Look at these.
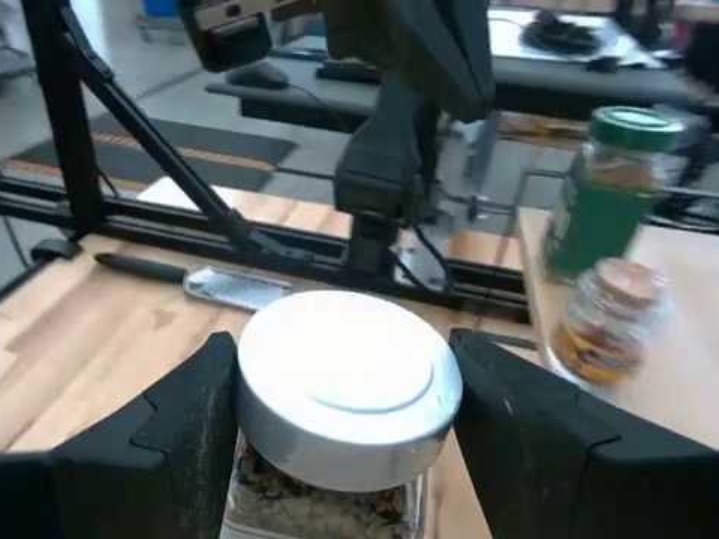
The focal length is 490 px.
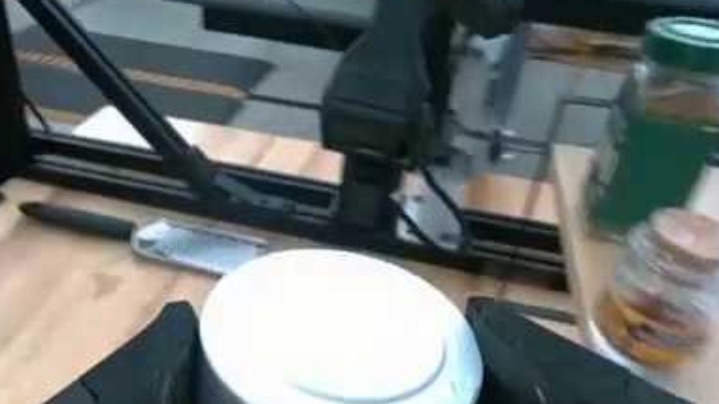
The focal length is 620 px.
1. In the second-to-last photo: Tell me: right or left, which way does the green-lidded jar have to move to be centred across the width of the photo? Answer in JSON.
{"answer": "left"}
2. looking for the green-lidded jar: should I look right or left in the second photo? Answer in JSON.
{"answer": "right"}
